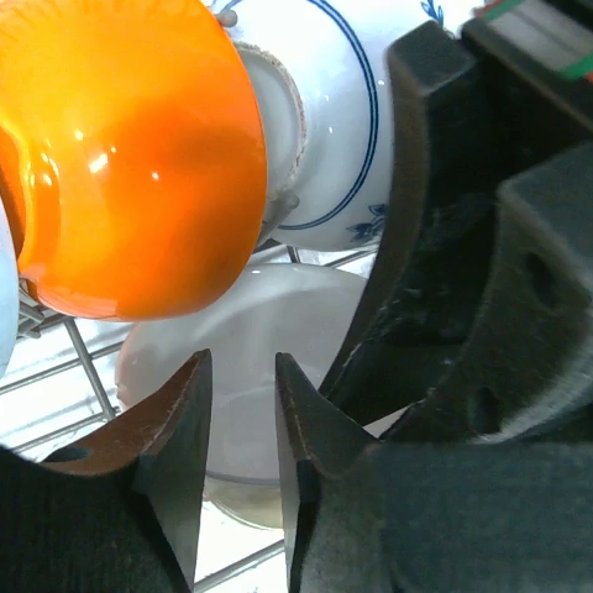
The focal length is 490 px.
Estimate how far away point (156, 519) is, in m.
0.081
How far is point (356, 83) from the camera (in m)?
0.136
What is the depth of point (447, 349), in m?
0.136
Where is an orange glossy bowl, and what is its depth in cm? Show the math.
Position in the image: (110, 110)
Edge pixels: (1, 195), (251, 88)
Size in pixels = √((251 − 1)² + (195 − 88)²) = 272 px
True size ≈ 7.2 cm
Distance = focal length × true size ÷ size in pixels = 490 × 7.2 ÷ 272 = 13.0 cm
